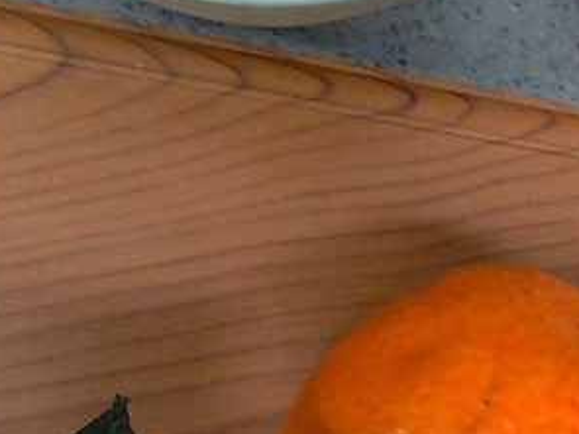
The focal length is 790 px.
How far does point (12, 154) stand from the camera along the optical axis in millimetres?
176

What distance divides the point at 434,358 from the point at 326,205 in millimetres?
70

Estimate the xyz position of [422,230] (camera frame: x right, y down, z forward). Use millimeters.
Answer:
(30, 3, 174)

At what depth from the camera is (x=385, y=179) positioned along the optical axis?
0.576 feet

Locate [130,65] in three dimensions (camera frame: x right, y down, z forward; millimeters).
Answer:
(-34, -32, 179)

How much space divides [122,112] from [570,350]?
4.38 inches

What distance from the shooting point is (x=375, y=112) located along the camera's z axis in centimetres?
17.7

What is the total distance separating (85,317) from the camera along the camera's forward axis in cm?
17.1

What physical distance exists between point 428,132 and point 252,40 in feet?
0.160

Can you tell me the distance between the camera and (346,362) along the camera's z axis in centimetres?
12.3

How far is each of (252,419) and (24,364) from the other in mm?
49

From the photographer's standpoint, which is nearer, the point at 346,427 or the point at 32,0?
the point at 346,427

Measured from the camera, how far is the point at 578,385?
10.2 cm

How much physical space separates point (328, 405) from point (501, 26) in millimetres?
115

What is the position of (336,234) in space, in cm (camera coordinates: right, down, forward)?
(1.1, 0.4, 17.4)

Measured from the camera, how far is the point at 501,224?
0.573 ft

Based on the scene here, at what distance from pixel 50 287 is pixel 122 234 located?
0.062 feet

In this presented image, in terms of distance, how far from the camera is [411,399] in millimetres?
107

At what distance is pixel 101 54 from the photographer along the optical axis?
179mm

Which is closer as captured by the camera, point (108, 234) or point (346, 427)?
point (346, 427)
